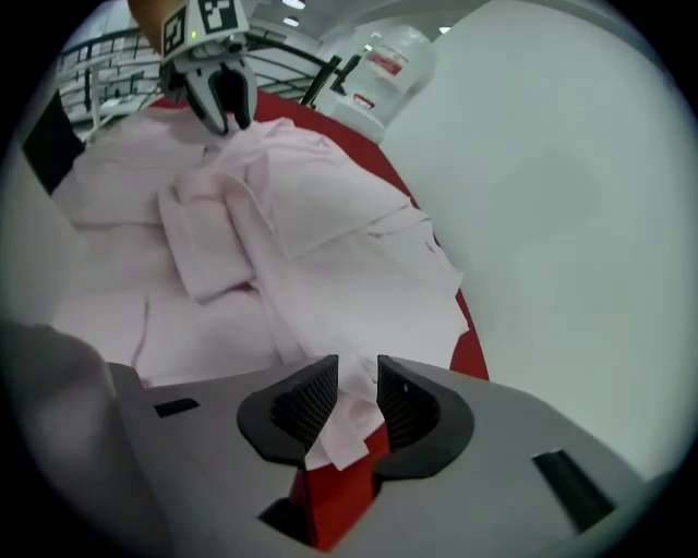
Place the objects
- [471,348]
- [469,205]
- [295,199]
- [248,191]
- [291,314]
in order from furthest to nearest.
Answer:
[469,205], [471,348], [295,199], [248,191], [291,314]

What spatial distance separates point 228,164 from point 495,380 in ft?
2.42

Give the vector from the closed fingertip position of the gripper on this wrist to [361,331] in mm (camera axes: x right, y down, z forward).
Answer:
(12, 2, 53)

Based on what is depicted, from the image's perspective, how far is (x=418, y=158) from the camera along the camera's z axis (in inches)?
21.34

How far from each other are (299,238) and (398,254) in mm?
183

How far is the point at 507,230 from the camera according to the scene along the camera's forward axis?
34.4 centimetres

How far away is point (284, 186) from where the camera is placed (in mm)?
184

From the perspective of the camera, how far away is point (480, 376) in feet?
1.05

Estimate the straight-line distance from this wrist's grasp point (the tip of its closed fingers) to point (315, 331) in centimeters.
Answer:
4.0

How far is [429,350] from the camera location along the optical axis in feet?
0.67

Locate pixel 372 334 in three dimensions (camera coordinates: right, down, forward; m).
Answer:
(0.016, 0.060, 0.166)

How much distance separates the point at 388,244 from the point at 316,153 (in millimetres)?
232

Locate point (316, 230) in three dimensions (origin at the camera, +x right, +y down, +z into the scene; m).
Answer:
(-0.045, -0.053, 0.181)

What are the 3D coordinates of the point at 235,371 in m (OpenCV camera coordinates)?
(-0.084, 0.066, 0.090)

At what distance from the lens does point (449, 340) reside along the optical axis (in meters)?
0.24

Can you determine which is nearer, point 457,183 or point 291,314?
point 291,314

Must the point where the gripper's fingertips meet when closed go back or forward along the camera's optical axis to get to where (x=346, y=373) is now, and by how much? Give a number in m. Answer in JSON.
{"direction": "forward", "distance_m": 0.025}

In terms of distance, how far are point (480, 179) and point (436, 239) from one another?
0.24 metres

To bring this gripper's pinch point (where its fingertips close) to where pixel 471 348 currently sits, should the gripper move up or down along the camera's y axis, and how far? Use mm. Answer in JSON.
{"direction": "down", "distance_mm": 125}

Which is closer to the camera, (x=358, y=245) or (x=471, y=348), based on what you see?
(x=358, y=245)

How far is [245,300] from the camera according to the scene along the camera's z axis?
4.36 inches

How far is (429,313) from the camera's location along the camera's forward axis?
0.814ft

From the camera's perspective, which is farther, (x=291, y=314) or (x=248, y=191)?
(x=248, y=191)

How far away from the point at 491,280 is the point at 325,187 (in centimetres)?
47.0

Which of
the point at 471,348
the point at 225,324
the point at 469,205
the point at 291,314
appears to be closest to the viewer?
the point at 225,324

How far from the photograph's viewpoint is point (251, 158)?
0.583ft

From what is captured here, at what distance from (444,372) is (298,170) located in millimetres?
291
